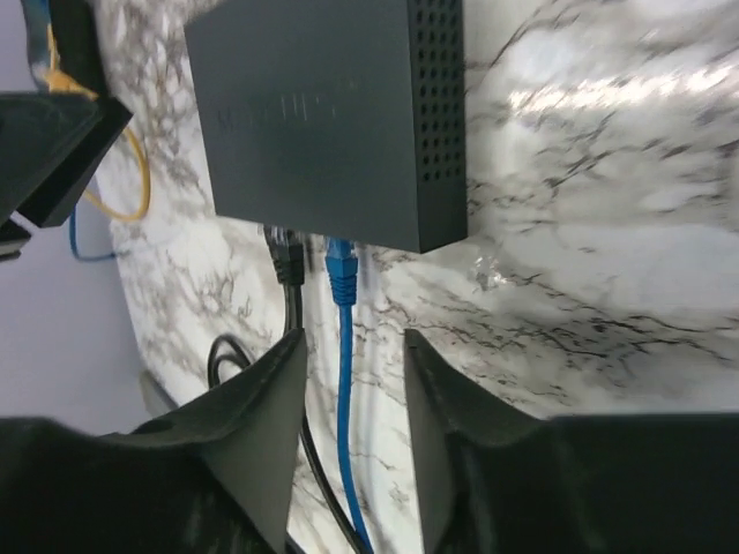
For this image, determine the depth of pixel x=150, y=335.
23.0 in
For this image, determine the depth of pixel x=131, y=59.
14.7 in
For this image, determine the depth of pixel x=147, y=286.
21.0 in
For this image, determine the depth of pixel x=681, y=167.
4.2 in
